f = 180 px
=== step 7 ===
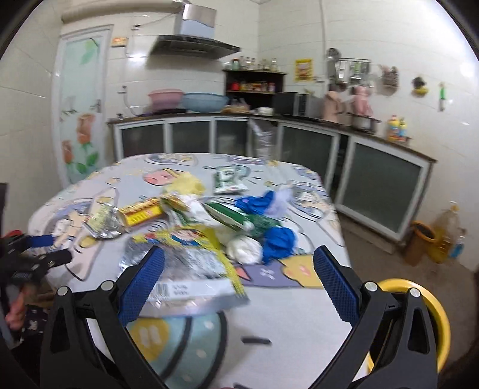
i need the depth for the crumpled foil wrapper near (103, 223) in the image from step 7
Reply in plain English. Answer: The crumpled foil wrapper near (103, 223) in the image from step 7 has a depth from the camera of 25.9cm.
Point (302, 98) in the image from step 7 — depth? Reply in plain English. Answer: The picture puts point (302, 98) in the image from step 7 at a depth of 152.6cm.
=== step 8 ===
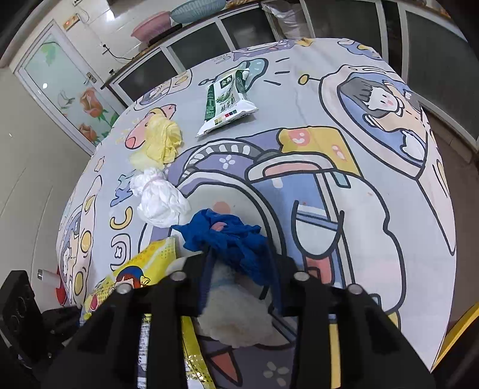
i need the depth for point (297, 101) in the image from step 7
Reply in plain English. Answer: The camera is separated from point (297, 101) in the image from step 7 by 154.8cm.
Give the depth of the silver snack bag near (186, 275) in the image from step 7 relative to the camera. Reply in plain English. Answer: The silver snack bag near (186, 275) in the image from step 7 is at a depth of 21.0cm.
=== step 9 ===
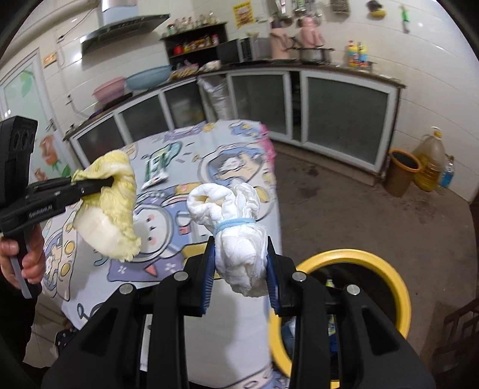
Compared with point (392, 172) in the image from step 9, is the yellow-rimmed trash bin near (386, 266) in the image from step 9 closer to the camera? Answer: yes
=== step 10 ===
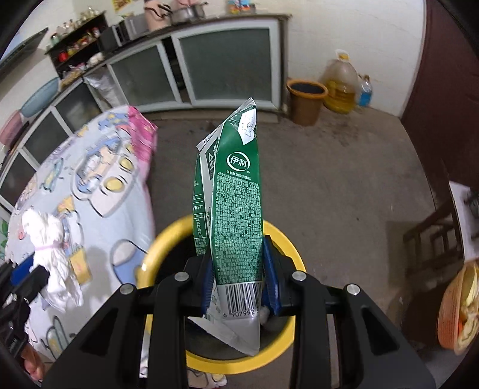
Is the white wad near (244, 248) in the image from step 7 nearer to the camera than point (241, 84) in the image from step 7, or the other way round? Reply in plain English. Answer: Of the white wad near (244, 248) in the image from step 7 and point (241, 84) in the image from step 7, the one nearer the lens is the white wad near (244, 248) in the image from step 7.
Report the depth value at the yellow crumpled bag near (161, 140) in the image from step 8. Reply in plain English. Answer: The estimated depth of the yellow crumpled bag near (161, 140) in the image from step 8 from the camera is 24.8cm.
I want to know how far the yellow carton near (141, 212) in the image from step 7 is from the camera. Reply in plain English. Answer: The distance from the camera to the yellow carton near (141, 212) in the image from step 7 comes out to 30.6cm.
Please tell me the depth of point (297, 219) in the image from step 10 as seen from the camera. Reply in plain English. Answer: Looking through the camera, point (297, 219) in the image from step 10 is about 80.2cm away.
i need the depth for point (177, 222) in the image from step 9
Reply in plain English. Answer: The z-distance from the camera to point (177, 222) in the image from step 9 is 36.1cm.
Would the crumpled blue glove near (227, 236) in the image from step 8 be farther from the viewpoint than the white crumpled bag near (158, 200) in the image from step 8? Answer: no
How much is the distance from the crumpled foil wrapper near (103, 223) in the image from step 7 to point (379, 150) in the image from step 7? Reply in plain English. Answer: From the crumpled foil wrapper near (103, 223) in the image from step 7 to point (379, 150) in the image from step 7 it is 138.1cm.
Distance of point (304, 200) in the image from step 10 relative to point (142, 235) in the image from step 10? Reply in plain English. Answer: Point (142, 235) in the image from step 10 and point (304, 200) in the image from step 10 are 73.0cm apart.
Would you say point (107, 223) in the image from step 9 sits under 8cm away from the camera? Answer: no
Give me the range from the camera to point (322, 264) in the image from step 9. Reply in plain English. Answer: Relative to the camera, point (322, 264) in the image from step 9 sits at a depth of 30.3cm.
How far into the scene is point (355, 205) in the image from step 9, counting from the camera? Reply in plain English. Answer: Point (355, 205) in the image from step 9 sits 97.1cm from the camera.
